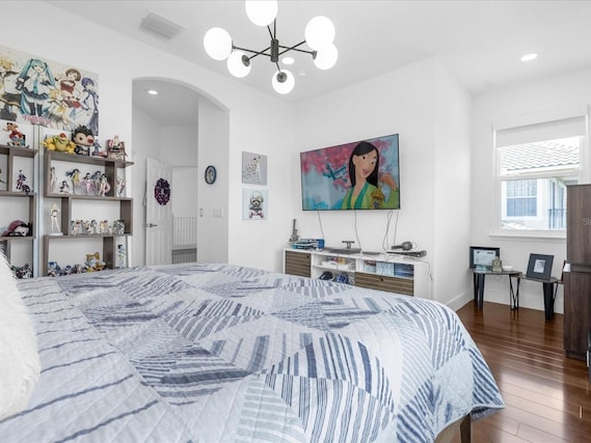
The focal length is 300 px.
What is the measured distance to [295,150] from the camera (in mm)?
4641

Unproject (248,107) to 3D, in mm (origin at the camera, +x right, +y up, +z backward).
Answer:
(-625, 1519, -4023)

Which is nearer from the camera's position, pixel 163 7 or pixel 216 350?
pixel 216 350

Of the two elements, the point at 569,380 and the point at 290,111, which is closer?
the point at 569,380

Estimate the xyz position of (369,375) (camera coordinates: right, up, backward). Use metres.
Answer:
(0.19, -0.39, -0.78)

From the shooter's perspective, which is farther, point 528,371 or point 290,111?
point 290,111

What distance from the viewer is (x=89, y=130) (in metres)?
2.61

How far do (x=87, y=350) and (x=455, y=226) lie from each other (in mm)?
3925

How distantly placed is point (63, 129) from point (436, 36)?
3513 millimetres

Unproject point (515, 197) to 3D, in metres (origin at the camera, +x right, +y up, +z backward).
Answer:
(2.82, 0.31, -3.95)

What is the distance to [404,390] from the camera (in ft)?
2.87

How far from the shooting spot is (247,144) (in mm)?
4008

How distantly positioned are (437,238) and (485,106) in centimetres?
216

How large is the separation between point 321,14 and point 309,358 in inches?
112

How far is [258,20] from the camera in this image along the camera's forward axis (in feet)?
5.12

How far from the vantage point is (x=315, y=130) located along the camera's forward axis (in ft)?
14.4

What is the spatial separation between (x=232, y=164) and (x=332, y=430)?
3.49m

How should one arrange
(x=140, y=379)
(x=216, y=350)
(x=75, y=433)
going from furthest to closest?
(x=216, y=350), (x=140, y=379), (x=75, y=433)

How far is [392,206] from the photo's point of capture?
3.55 metres

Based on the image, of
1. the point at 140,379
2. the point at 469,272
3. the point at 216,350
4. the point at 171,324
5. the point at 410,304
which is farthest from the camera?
the point at 469,272

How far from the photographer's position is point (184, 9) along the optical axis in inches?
101

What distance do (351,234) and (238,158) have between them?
5.83 feet

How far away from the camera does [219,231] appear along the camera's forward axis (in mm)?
3899
